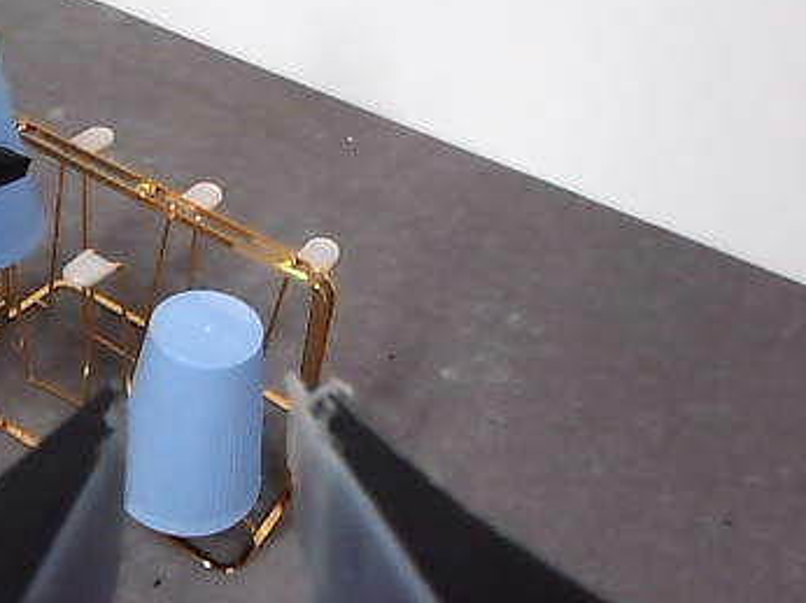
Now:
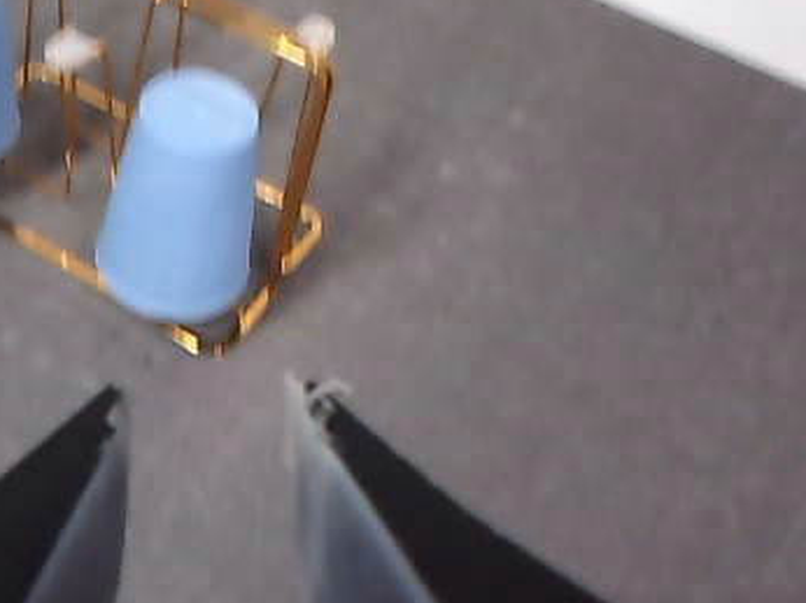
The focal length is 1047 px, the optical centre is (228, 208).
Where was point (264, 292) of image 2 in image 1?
[276, 506]
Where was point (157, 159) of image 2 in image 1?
[169, 373]
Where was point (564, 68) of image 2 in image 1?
[558, 268]
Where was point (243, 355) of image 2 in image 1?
[256, 572]
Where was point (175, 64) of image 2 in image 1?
[188, 284]
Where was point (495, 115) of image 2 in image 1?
[493, 316]
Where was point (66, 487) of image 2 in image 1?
on the gripper
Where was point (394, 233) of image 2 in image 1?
[401, 439]
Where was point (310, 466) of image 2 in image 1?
on the gripper
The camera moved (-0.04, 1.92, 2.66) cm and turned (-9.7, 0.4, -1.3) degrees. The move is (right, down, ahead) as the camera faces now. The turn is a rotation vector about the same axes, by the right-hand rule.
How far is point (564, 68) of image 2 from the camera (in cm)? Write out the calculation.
In image 1: (558, 268)
Lens distortion: small
Without the rotation = (558, 268) rotated by (9.7, -0.4, 1.3) degrees = (552, 98)
Parallax in y = 98 - 68 = 30 px
Pixels from centre = 98 - 208 = -110 px
Depth = (focal length * move down - pixels from centre * move ahead) / parallax = (1047 * 1.92 - (-110) * 2.66) / 30 = (2010.24 - (-292.6)) / 30 = 2302.84 / 30 = 76.8 cm
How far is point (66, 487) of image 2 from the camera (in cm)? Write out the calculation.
In image 1: it moves with the camera, so can't triangulate
Depth by eye: about 9.9 cm
